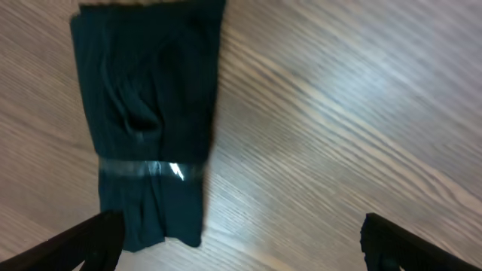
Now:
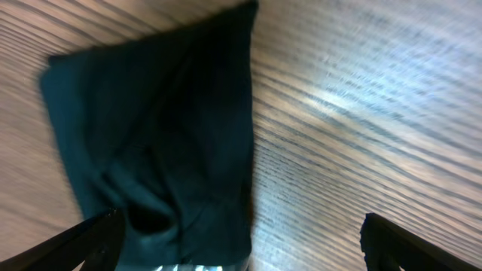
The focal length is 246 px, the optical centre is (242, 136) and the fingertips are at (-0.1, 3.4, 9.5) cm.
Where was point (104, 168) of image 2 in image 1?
[118, 84]
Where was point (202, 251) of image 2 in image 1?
[175, 151]
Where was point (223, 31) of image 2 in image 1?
[205, 9]
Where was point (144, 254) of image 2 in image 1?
[135, 149]
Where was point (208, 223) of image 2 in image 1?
[181, 132]
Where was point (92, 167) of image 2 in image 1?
[109, 84]
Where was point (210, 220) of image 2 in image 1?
[183, 130]
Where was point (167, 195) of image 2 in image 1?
[157, 109]
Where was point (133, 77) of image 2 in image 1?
[146, 29]
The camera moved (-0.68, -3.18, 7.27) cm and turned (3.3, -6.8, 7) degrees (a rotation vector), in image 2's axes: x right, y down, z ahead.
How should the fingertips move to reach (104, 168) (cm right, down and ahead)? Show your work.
Match in image 1: (118, 84)
Lens distortion: small
With the camera's turn undone = (118, 84) rotated by (-3.3, 6.8, -7) degrees = (149, 114)
Shift in y = 114 - 168 = -54 px
Pixels from centre = 114 - 136 = -22 px
Depth = (focal length · move down - pixels from centre · move ahead) / shift = (246 · (-3.18) - (-22) · 7.27) / (-54) = (-782.28 - (-159.94)) / (-54) = -622.34 / (-54) = 11.5 cm
Right of the camera = (x - centre x) · depth / focal length = (104 - 242) · 11.5 / 246 = -6.5 cm
Down from the camera = (y - centre y) · depth / focal length = (168 - 136) · 11.5 / 246 = 1.5 cm
From the fingertips = (right, down, depth) - fingertips = (-6.5, 1.5, 11.5) - (-0.1, 3.4, 9.5) = (-6.4, -1.9, 2.0) cm
Between the fingers? no
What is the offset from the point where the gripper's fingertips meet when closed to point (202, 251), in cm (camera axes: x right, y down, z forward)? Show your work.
Match in image 1: (175, 151)
Lens distortion: small
With the camera's turn undone = (175, 151) rotated by (-3.3, 6.8, -7) degrees = (208, 171)
Shift in y = 171 - 251 = -80 px
Pixels from centre = 171 - 136 = 35 px
Depth = (focal length · move down - pixels from centre · move ahead) / shift = (246 · (-3.18) - 35 · 7.27) / (-80) = (-782.28 - 254.45) / (-80) = -1036.73 / (-80) = 13.0 cm
Right of the camera = (x - centre x) · depth / focal length = (202 - 242) · 13.0 / 246 = -2.1 cm
Down from the camera = (y - centre y) · depth / focal length = (251 - 136) · 13.0 / 246 = 6.1 cm
From the fingertips = (right, down, depth) - fingertips = (-2.1, 6.1, 13.0) - (-0.1, 3.4, 9.5) = (-2.0, 2.7, 3.5) cm
Between the fingers? no
